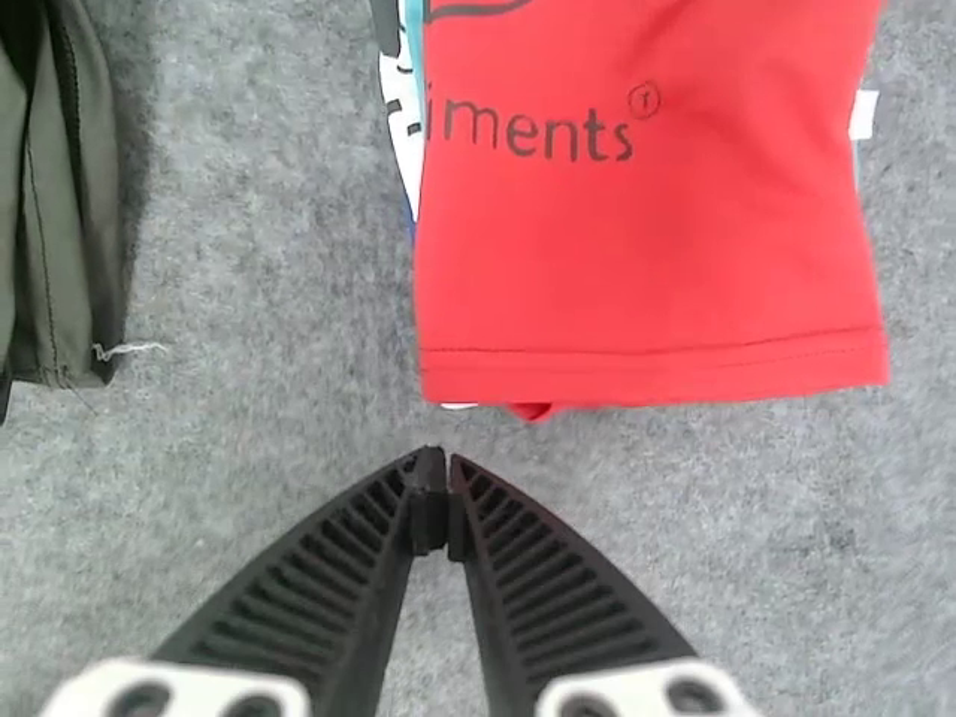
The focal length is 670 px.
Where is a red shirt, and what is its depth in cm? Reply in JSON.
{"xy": [643, 224], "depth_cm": 21.3}
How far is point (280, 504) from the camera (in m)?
0.267
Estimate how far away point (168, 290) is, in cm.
25.4
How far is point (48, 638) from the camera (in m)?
0.258
